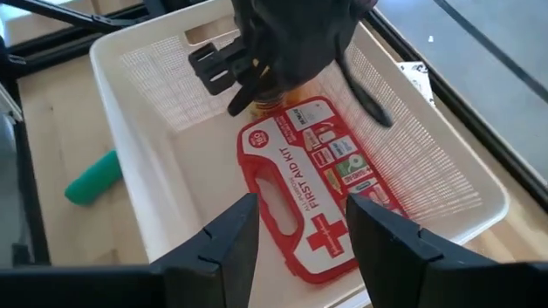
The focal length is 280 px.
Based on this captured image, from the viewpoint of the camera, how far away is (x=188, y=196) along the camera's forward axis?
444 millimetres

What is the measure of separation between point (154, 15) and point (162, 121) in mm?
311

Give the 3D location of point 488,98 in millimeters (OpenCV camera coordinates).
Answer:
(1201, -314, 1550)

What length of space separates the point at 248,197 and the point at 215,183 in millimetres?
369

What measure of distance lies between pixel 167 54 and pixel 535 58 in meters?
2.186

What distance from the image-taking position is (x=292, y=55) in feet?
0.698

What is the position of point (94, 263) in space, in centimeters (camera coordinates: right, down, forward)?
(-27.0, 16.6, 43.1)

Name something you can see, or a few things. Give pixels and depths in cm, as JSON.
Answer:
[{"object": "basket", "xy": [134, 128], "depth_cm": 33.8}, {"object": "first-aid pouch", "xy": [314, 186], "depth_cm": 37.2}]

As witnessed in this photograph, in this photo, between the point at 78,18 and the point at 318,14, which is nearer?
the point at 318,14

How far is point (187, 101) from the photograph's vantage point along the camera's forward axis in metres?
0.455

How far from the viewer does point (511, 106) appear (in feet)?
4.997

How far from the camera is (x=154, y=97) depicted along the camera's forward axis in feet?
1.375

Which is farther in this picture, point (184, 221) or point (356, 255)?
point (184, 221)

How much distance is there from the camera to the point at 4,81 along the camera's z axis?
1.857 ft

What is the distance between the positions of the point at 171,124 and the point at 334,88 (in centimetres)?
27.1

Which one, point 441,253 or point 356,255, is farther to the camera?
point 356,255

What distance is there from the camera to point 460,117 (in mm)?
512

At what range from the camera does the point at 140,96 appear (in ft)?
1.315
